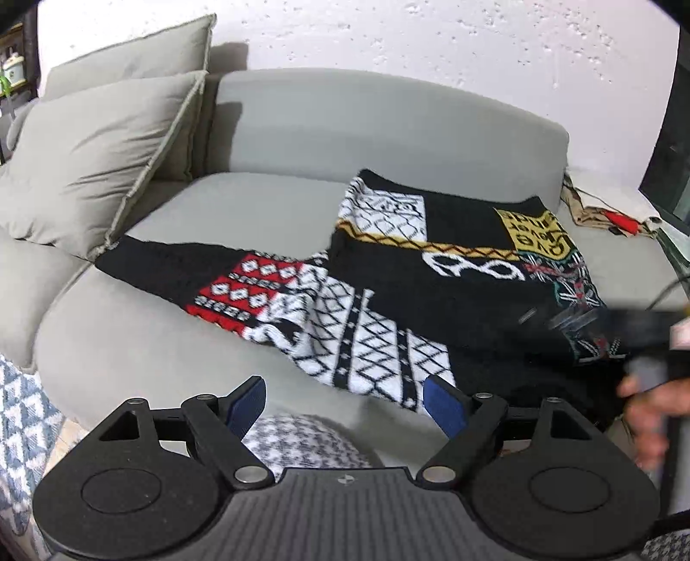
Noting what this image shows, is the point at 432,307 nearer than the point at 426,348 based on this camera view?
No

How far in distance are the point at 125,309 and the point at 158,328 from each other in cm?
7.1

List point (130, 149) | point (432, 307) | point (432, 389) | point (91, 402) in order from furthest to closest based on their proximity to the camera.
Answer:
1. point (130, 149)
2. point (432, 307)
3. point (91, 402)
4. point (432, 389)

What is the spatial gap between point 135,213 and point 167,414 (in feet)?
2.088

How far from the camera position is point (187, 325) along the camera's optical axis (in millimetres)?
341

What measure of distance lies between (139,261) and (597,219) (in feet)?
2.738

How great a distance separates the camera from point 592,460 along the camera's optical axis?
5.5cm

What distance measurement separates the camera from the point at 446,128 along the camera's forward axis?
601 mm

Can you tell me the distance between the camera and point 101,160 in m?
0.450

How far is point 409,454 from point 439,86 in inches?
28.12

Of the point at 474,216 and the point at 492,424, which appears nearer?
the point at 492,424

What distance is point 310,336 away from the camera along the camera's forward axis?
0.287 meters

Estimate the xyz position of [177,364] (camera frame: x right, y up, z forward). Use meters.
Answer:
(-0.185, -0.060, 0.302)

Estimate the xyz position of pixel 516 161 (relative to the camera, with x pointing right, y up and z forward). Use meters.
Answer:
(0.361, 0.322, 0.598)

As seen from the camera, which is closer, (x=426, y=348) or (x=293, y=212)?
(x=426, y=348)

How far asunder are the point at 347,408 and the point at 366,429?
0.027m

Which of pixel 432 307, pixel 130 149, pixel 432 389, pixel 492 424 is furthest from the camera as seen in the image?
pixel 130 149

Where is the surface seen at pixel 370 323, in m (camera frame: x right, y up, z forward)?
(0.018, -0.017, 0.337)

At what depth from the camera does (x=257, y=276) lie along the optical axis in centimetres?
36.4

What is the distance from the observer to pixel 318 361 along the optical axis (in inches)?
10.98

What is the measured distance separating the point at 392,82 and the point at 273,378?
64.7 centimetres

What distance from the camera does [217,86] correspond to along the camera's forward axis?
626 mm

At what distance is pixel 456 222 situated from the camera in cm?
54.3
